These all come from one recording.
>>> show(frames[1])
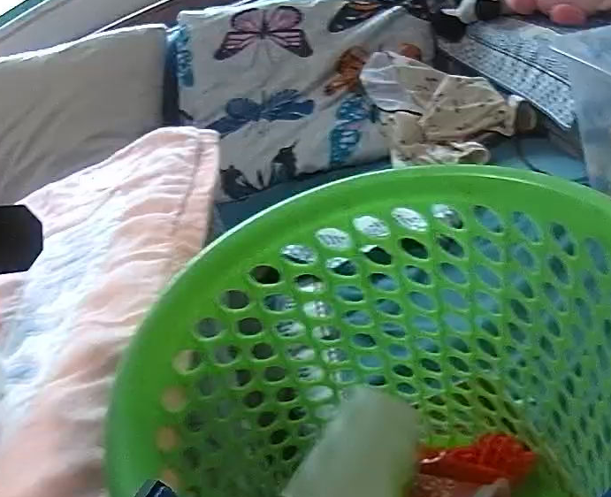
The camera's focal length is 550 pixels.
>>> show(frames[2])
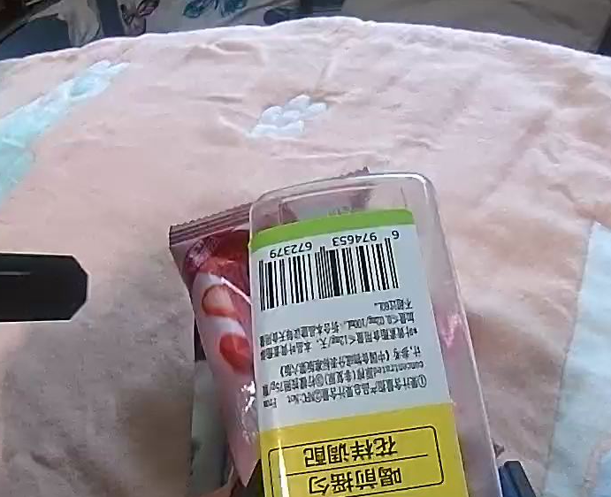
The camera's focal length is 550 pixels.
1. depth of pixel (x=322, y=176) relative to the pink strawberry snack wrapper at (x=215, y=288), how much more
Approximately 3.0 inches.
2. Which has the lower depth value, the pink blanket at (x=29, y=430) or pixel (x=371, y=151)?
The pink blanket at (x=29, y=430).
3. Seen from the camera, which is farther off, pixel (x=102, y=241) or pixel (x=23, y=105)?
Pixel (x=23, y=105).
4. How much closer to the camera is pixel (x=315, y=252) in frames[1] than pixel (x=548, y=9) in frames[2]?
18.1 inches.
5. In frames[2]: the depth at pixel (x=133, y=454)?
Approximately 6.9 inches.
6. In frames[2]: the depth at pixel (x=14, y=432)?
Approximately 7.7 inches.
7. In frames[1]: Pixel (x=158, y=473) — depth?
Approximately 8.0 inches.
